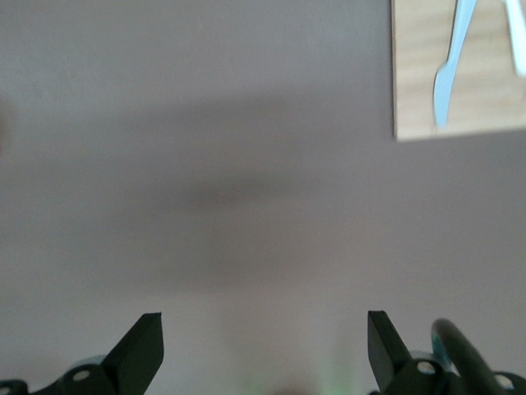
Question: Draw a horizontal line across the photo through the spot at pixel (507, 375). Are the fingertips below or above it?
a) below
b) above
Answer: b)

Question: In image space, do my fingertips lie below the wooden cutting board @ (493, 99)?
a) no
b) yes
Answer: b)

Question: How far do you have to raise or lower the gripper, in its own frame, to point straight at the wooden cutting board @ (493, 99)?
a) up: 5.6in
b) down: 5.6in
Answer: a)

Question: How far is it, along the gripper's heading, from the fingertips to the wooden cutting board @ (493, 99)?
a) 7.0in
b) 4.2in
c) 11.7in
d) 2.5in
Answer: c)

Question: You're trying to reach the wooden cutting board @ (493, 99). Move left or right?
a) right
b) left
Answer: a)

